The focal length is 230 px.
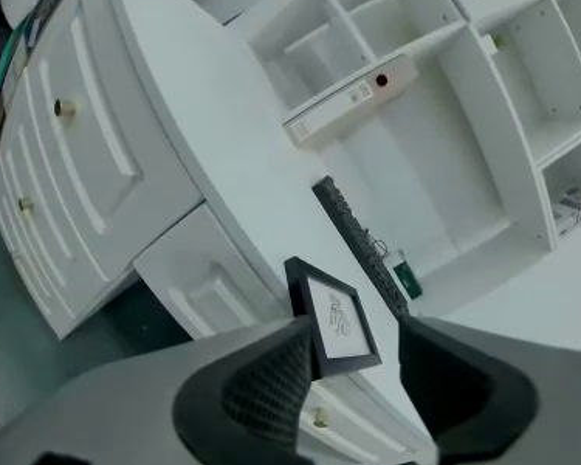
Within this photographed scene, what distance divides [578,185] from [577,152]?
0.124m

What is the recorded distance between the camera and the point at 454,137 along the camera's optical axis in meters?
0.620

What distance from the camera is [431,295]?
27.39 inches

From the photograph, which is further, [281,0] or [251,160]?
[281,0]

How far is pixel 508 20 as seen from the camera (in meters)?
0.334

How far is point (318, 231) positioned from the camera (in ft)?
1.228

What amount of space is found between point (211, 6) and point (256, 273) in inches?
44.17

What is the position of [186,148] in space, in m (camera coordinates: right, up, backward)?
(-0.093, 0.070, -0.199)

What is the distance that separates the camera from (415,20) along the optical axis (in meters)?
0.463

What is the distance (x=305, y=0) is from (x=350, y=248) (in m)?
0.621

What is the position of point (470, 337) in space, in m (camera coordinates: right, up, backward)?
(0.057, -0.038, -0.061)

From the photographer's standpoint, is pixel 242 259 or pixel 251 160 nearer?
pixel 242 259

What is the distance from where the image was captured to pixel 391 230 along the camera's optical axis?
0.802 metres

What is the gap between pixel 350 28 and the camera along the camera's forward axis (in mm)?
390

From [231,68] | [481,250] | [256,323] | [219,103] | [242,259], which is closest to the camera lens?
[242,259]

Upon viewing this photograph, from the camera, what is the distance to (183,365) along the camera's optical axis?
0.218 feet

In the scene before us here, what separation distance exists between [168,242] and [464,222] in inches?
35.27

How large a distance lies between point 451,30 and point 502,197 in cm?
60.2

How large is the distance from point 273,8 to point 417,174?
0.668 metres

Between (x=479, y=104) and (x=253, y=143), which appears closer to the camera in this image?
(x=253, y=143)

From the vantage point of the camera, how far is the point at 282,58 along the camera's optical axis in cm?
65.5

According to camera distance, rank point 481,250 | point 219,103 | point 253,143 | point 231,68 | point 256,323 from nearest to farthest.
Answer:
1. point 256,323
2. point 219,103
3. point 253,143
4. point 231,68
5. point 481,250

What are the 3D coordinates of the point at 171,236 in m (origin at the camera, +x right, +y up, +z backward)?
(-0.120, -0.006, -0.238)
